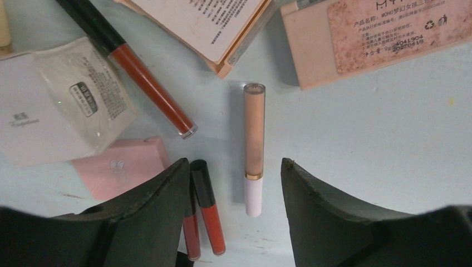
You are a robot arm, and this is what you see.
Getting the beige tube @ (254,146) to the pink palette @ (119,172) means moving it which way on screen, right or left?
Left
Tell me whether the beige tube @ (254,146) is left or right of the white packet @ (50,105) in the image.
Right
In this photo, which way must the white packet @ (50,105) travel vertically to reach the beige tube @ (254,146): up or down?
Down
i need to know: does the white packet @ (50,105) go farther from the camera or closer to the camera when it's moved to the pink palette @ (119,172)?
Farther
Which way, up or down in the image, would the pink palette @ (119,172) have to slide to end up at the white packet @ (50,105)?
Up
